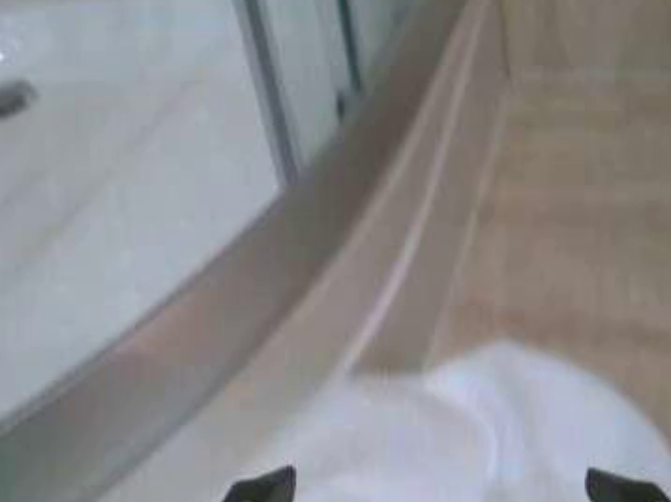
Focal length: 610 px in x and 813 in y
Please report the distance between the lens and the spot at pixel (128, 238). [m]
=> Approximately 0.61 metres.
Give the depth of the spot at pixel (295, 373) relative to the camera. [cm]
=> The spot at pixel (295, 373) sits about 44 centimetres away.
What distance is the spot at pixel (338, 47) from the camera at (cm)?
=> Somewhere near 45 centimetres.
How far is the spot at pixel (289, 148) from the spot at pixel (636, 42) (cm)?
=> approx 48 centimetres
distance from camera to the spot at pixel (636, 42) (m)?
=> 0.69 metres or so.
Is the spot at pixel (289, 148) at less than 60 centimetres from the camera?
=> Yes.
